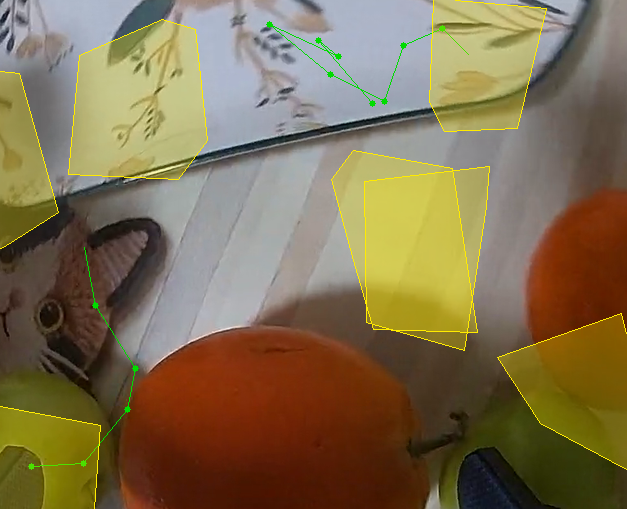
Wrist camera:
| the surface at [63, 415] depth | 0.140 m. |
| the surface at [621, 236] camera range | 0.109 m. |
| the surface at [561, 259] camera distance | 0.120 m. |
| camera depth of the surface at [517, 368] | 0.139 m. |
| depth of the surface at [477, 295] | 0.143 m. |
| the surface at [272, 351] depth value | 0.113 m. |
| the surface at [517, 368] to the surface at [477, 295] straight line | 0.025 m. |
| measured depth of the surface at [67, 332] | 0.166 m. |
